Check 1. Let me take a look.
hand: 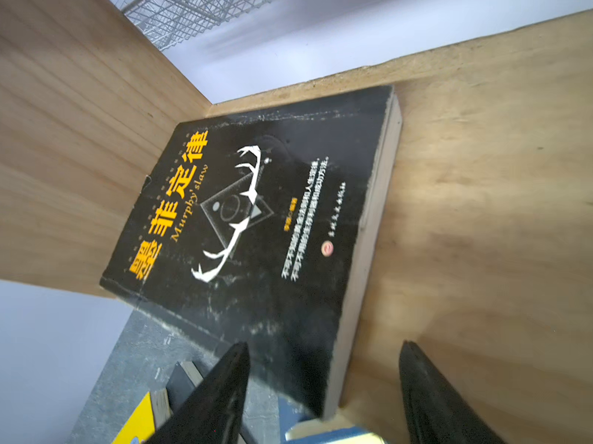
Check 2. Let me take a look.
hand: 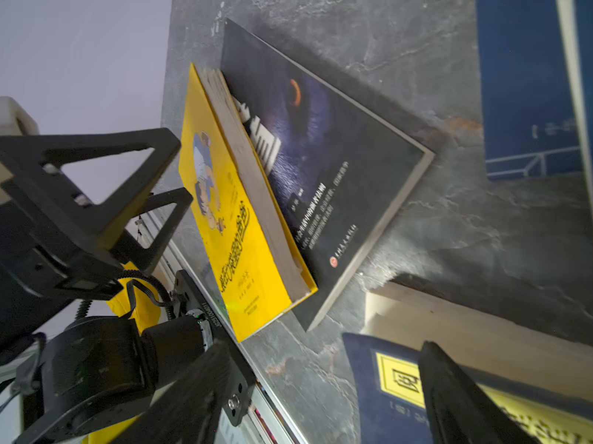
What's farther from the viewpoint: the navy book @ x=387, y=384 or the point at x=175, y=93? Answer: point at x=175, y=93
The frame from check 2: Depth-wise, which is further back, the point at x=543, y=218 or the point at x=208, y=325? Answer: point at x=208, y=325
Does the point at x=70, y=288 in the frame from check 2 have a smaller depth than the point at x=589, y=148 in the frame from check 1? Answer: No
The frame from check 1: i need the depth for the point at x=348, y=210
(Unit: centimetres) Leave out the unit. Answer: 11.5
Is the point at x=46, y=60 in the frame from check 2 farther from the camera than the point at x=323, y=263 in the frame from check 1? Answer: Yes
